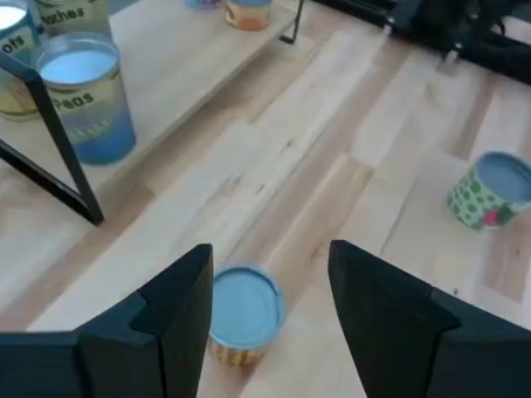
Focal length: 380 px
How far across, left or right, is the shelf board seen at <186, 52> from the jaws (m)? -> 0.074 m to the left
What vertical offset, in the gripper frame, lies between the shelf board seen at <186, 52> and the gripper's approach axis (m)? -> 0.059 m up
